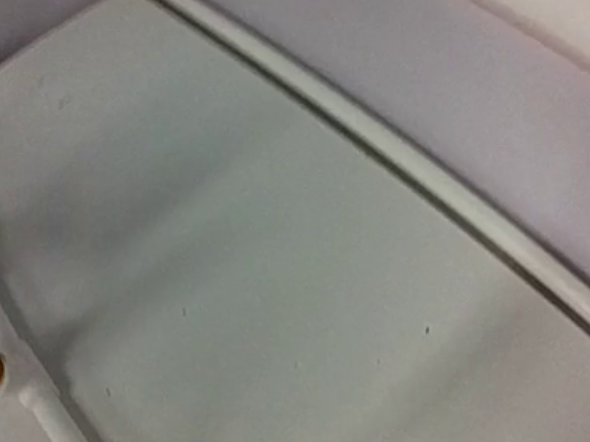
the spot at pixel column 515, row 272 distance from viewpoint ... 0.47 m
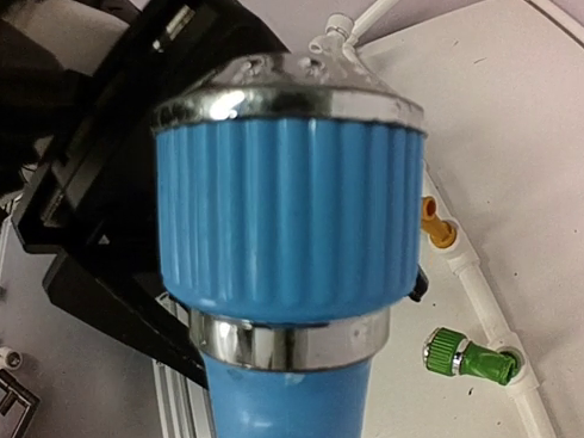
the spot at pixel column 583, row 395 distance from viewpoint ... 0.32 m
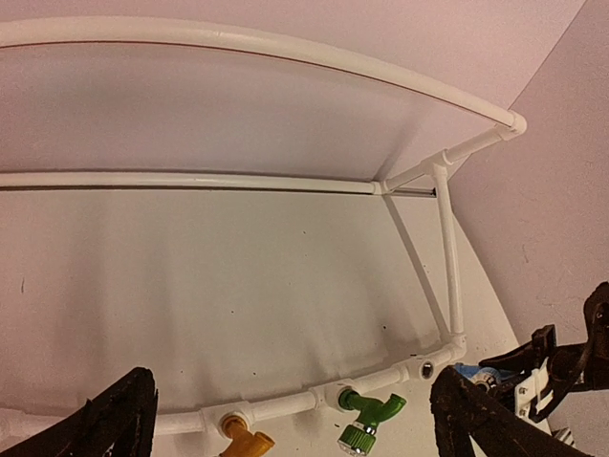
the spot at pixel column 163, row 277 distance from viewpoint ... 0.45 m
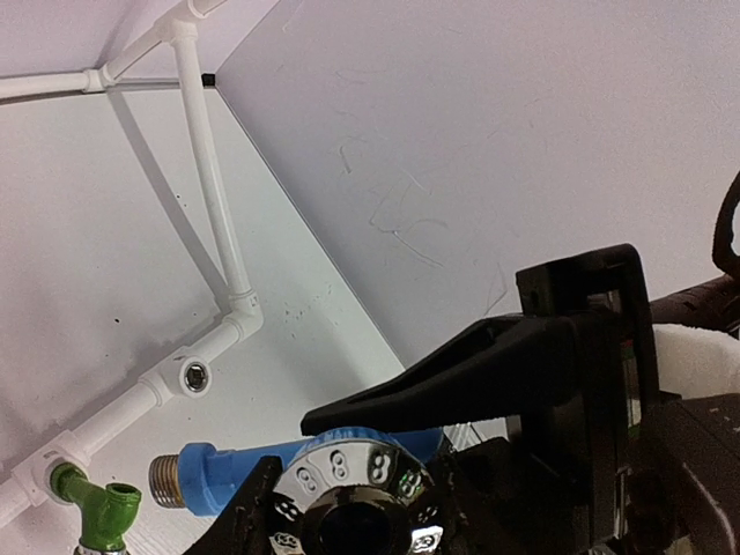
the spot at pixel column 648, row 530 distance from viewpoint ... 0.08 m
